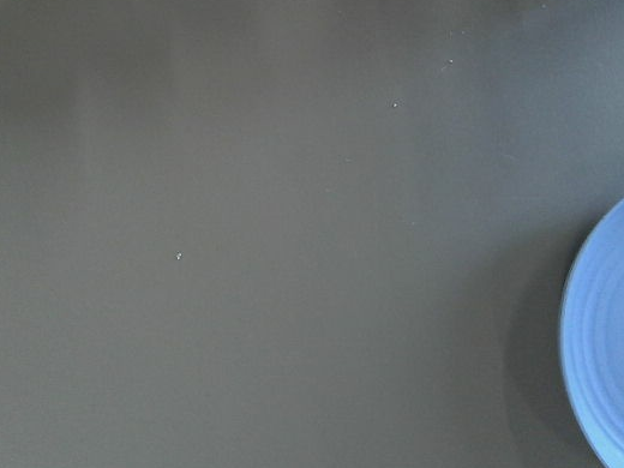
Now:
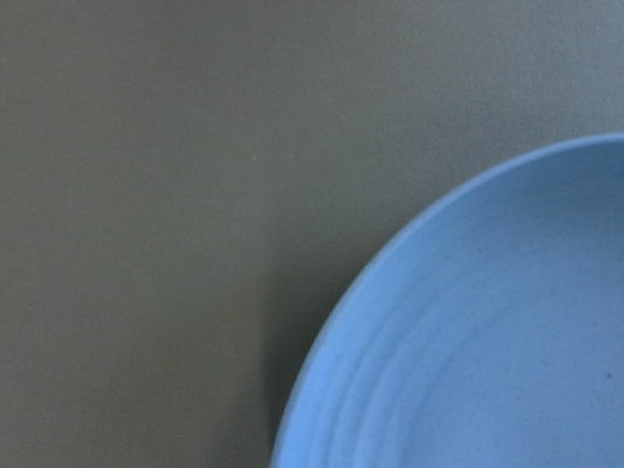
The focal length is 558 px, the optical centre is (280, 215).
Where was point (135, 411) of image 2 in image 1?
[488, 294]
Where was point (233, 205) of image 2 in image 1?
[527, 200]
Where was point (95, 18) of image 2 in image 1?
[461, 115]
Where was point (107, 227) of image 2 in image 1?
[472, 210]
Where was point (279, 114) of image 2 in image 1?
[546, 156]
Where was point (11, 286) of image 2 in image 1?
[432, 237]
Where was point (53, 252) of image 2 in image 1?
[449, 222]
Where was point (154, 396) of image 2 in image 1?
[496, 288]
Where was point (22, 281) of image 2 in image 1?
[436, 235]
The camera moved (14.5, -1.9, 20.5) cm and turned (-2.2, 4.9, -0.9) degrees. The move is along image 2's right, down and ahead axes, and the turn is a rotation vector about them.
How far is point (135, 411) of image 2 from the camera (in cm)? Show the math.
Same point in image 1: (488, 294)
Lens distortion: small
With the camera's turn undone = (488, 294) rotated by (2.2, -4.9, 0.9) degrees = (433, 273)
Shift in x = 433 − 135 = 298 px
Pixels from centre = 433 − 280 = 153 px
Depth = (focal length × move right − pixels from centre × move ahead) / shift = (558 × 14.5 − 153 × 20.5) / 298 = (8091 − 3136.5) / 298 = 4954.5 / 298 = 16.6 cm
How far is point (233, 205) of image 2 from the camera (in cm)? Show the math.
Same point in image 1: (527, 200)
Lens distortion: small
With the camera's turn undone = (527, 200) rotated by (2.2, -4.9, 0.9) degrees = (473, 183)
Shift in x = 473 − 233 = 240 px
Pixels from centre = 473 − 280 = 193 px
Depth = (focal length × move right − pixels from centre × move ahead) / shift = (558 × 14.5 − 193 × 20.5) / 240 = (8091 − 3956.5) / 240 = 4134.5 / 240 = 17.2 cm
